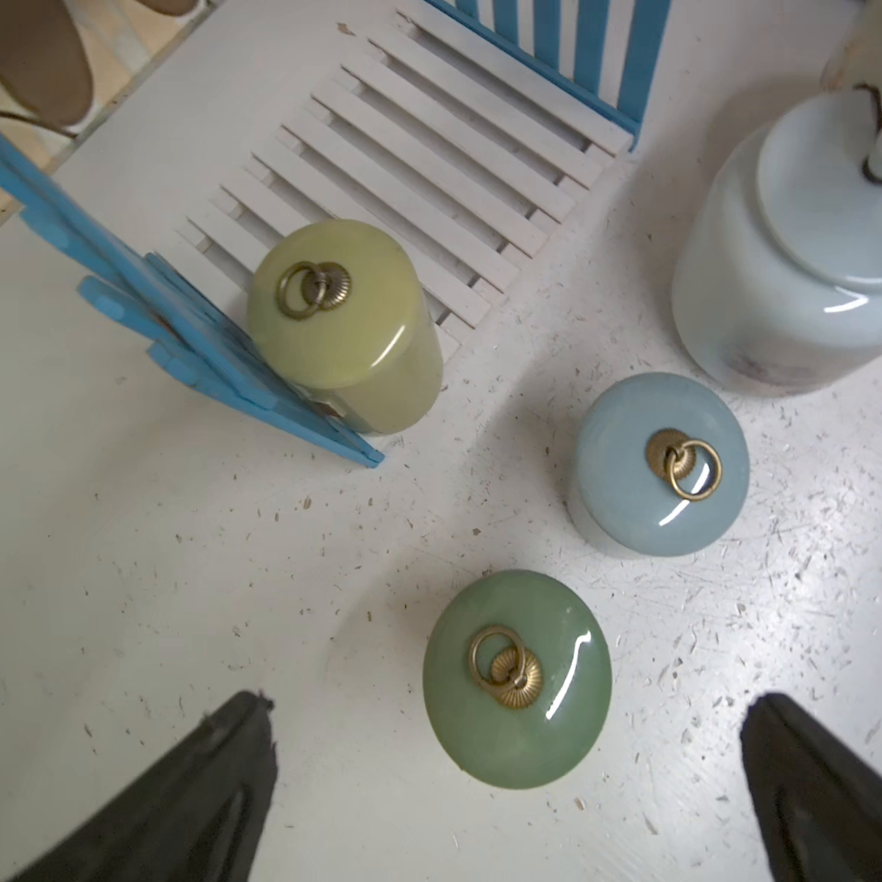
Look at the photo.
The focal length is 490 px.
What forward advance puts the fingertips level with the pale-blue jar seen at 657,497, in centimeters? 11.6 cm
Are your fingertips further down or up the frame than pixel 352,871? up
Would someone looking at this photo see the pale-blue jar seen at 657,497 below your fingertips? no
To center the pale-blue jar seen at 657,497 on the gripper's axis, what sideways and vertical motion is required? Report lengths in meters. 0.063 m right, then 0.029 m down
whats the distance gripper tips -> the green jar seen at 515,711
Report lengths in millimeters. 111 mm
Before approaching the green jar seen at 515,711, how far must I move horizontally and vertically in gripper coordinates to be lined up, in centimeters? 0.1 cm right, then 9.0 cm down
